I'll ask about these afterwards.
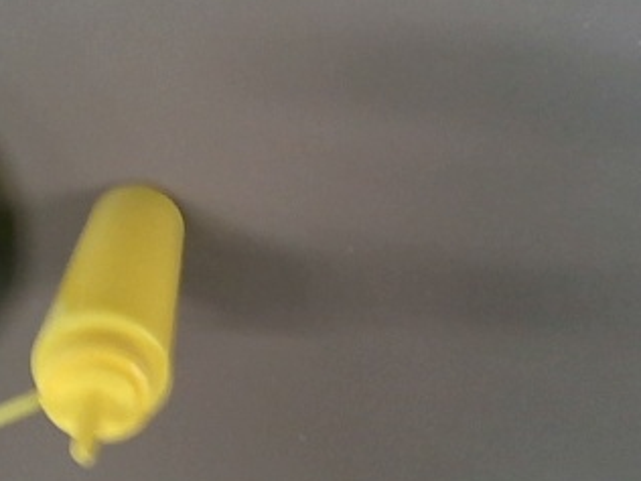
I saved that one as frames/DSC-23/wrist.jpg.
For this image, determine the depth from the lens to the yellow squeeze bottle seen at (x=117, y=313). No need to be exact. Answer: Looks like 11 inches.
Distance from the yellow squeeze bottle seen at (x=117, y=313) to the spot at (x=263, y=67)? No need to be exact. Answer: It's about 6 inches.
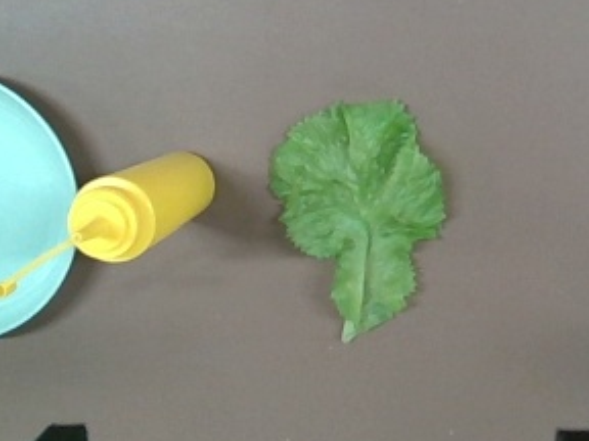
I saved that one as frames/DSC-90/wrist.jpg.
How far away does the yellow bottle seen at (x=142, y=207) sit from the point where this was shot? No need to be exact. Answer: The yellow bottle seen at (x=142, y=207) sits about 17 inches away.
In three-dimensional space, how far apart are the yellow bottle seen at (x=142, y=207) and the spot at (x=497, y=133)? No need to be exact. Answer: Looks like 10 inches.
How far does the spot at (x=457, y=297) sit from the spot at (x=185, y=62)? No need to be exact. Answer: Looks like 10 inches.
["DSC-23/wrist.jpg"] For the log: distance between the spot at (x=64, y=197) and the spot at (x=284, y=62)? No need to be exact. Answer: About 5 inches.
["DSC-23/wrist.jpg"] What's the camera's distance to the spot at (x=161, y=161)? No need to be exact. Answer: About 15 inches from the camera.
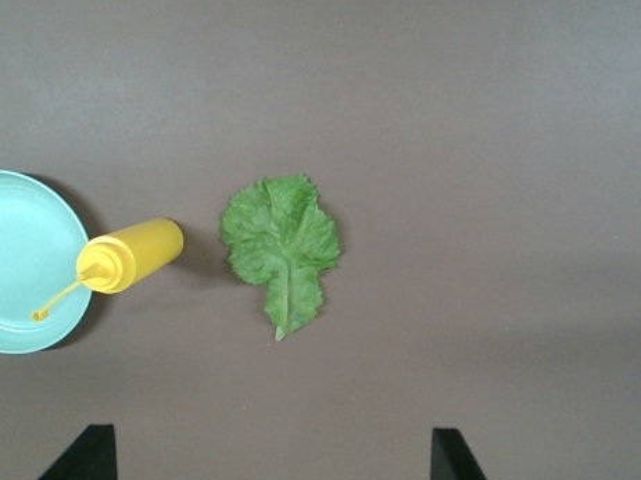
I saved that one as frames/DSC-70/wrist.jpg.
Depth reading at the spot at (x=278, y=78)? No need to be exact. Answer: It's roughly 21 inches from the lens.
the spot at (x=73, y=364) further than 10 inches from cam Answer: yes
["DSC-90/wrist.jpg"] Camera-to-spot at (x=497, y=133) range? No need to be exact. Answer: I'd estimate 21 inches.
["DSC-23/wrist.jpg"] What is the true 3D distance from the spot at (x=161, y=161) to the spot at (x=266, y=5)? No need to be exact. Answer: About 3 inches apart.
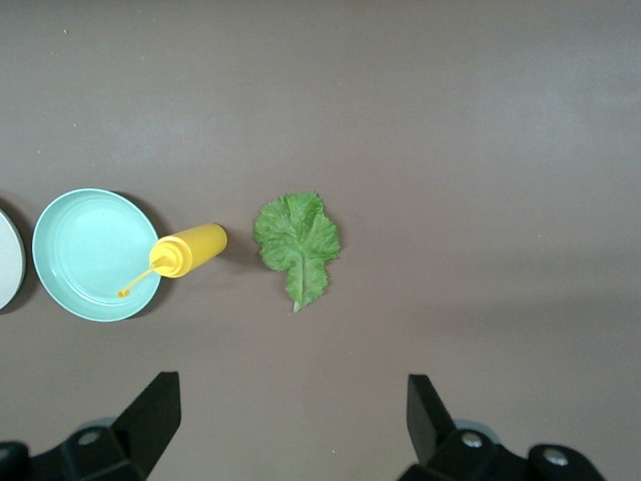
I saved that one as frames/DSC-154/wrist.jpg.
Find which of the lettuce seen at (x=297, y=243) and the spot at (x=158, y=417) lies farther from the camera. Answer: The lettuce seen at (x=297, y=243) lies farther out.
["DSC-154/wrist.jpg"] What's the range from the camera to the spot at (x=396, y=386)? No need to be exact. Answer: The spot at (x=396, y=386) sits about 23 inches away.
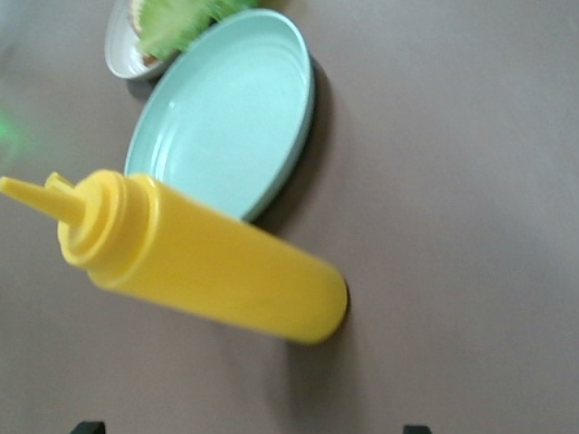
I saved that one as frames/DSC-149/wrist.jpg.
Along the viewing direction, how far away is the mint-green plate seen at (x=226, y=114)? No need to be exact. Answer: It's about 16 inches away.
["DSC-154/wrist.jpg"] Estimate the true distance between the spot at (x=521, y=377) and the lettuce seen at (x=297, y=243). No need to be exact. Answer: Best guess: 15 inches.
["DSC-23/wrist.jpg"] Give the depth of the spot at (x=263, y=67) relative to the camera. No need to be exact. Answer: Looks like 14 inches.
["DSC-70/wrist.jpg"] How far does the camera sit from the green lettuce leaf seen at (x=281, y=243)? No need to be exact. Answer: It's 21 inches away.
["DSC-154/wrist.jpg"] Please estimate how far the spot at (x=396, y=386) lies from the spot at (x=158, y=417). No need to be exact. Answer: The distance is about 20 inches.
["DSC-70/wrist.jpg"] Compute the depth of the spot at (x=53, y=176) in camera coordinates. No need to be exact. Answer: Roughly 22 inches.
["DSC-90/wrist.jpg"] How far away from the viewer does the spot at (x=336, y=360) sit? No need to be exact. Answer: Close to 23 inches.
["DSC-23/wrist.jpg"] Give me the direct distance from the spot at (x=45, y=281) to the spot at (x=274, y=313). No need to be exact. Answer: Roughly 5 inches in a straight line.
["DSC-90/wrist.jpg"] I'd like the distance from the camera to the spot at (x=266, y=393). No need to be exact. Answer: Somewhere near 24 inches.
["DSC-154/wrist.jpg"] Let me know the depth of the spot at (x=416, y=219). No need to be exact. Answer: 21 inches, roughly.
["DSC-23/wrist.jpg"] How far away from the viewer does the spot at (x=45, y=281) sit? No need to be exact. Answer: I'd say 16 inches.
